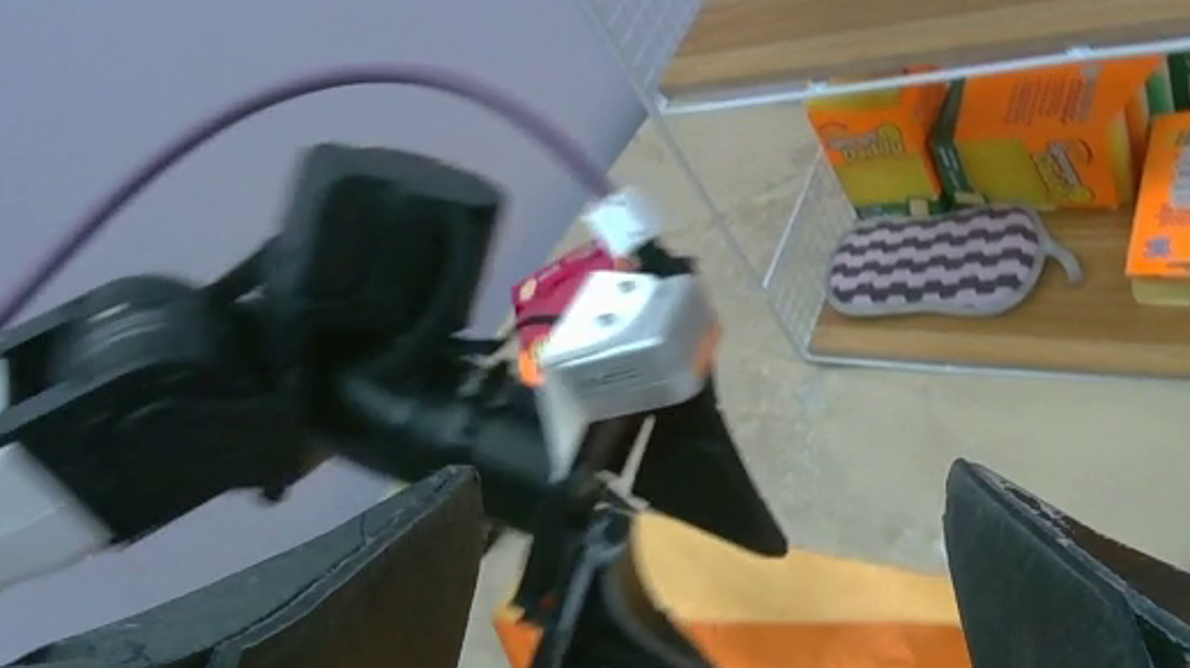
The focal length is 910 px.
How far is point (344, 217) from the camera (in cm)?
29.1
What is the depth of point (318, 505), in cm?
77.8
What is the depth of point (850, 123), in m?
0.615
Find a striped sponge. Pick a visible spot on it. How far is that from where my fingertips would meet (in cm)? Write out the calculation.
Where the fingertips would meet: pixel (709, 482), depth ≈ 14.9 cm
Striped sponge: pixel (967, 261), depth ≈ 61.0 cm
Ahead = object depth - fingertip depth = 61.0 - 14.9 = 46.1 cm
Right of the fingertips ≈ 17.0 cm
Down from the fingertips ≈ -9.3 cm
Total distance = sqrt(ahead^2 + right^2 + down^2) = sqrt(46.1^2 + 17.0^2 + (-9.3)^2) = 50.0 cm
